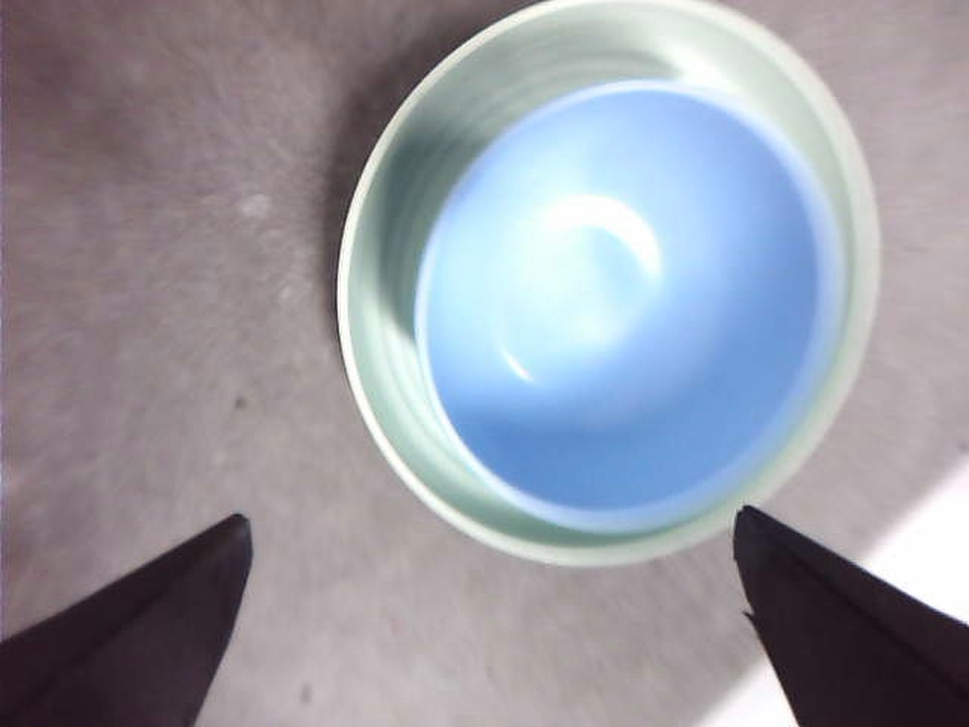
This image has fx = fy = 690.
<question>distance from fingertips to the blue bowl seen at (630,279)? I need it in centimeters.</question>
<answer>16.2</answer>
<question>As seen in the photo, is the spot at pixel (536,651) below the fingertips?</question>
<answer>yes</answer>
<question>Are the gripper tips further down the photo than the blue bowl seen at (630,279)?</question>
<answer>yes</answer>
